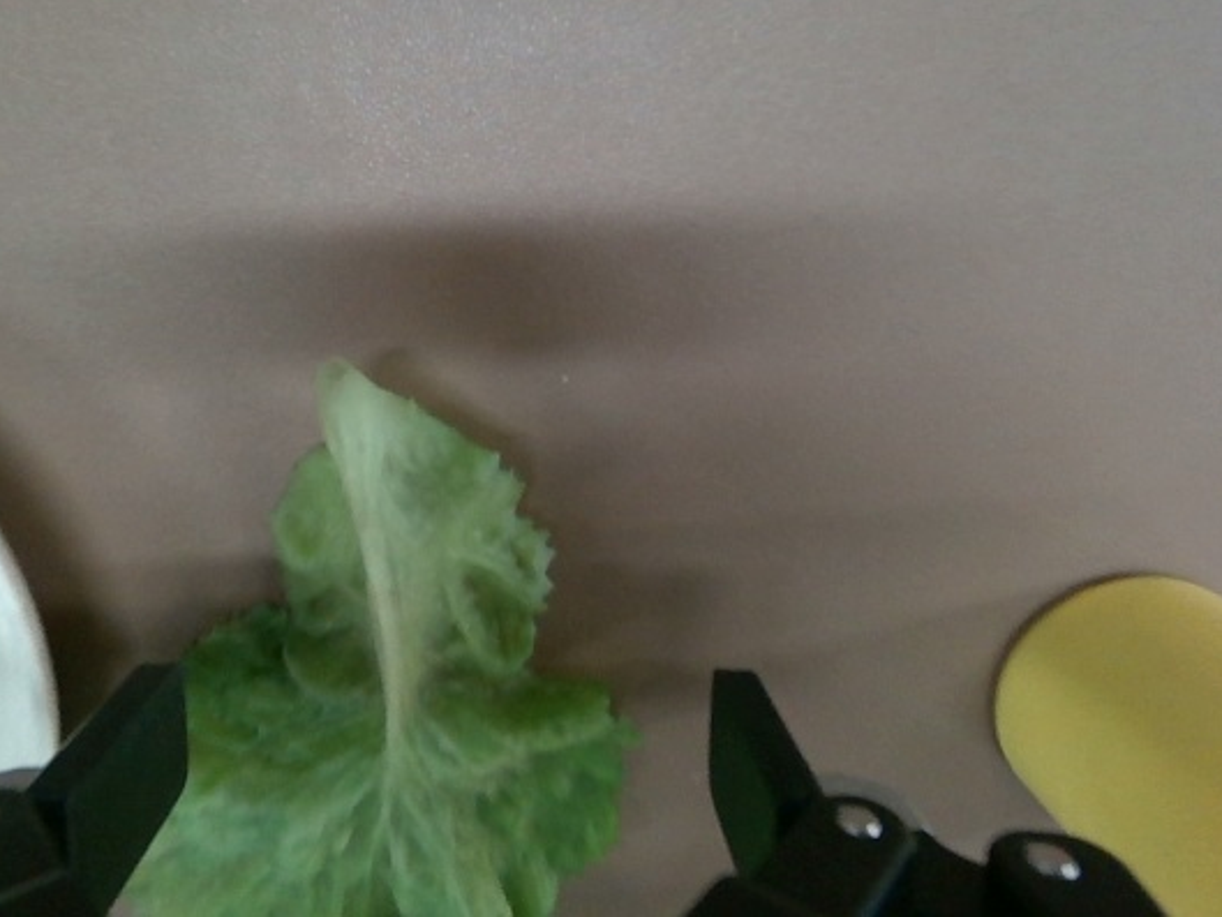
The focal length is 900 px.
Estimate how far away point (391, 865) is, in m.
0.204
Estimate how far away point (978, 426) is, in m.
0.202
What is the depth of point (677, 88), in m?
0.187
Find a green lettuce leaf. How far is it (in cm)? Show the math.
Location: (389, 768)
Edge pixels: (216, 632), (629, 739)
Size in pixels = sqrt((629 - 216)^2 + (739 - 632)^2) = 427 px
Physical size ≈ 9.9 cm
Depth = focal length * physical size / size in pixels = 900 * 9.9 / 427 = 20.9 cm
